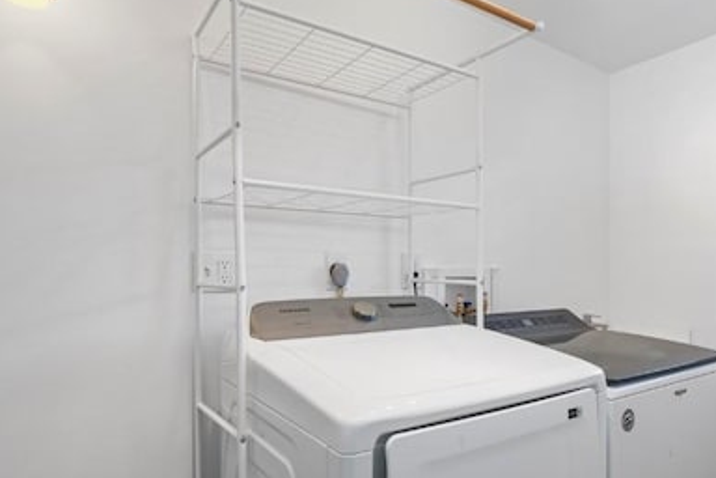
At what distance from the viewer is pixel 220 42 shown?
1554mm

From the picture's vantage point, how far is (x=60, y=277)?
54.4 inches

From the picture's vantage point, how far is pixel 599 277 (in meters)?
2.54

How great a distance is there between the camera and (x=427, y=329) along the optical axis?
148cm

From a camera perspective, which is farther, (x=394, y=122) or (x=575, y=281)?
(x=575, y=281)

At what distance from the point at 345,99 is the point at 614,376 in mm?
1256

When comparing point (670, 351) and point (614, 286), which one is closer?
point (670, 351)

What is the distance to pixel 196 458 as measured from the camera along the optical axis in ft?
4.84

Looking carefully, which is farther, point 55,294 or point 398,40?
point 398,40

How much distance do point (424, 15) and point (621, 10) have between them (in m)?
0.88

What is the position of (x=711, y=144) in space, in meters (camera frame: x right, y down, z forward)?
(1.72, -0.46, 2.19)

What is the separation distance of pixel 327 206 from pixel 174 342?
2.07ft

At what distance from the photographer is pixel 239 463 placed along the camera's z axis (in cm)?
110

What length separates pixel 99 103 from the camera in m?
1.45

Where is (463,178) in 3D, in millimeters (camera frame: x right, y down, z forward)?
(461, -253, 2065)

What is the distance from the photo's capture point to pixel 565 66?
2.46 metres

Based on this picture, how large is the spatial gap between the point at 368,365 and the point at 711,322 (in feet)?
6.48

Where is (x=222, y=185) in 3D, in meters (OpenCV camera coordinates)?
(-0.39, -0.15, 1.58)

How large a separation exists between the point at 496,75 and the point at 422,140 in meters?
0.55

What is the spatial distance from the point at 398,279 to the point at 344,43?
821 millimetres

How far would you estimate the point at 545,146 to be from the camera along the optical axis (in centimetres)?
234

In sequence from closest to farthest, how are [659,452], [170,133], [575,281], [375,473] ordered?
[375,473]
[659,452]
[170,133]
[575,281]

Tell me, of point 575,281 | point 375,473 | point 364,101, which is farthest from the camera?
point 575,281
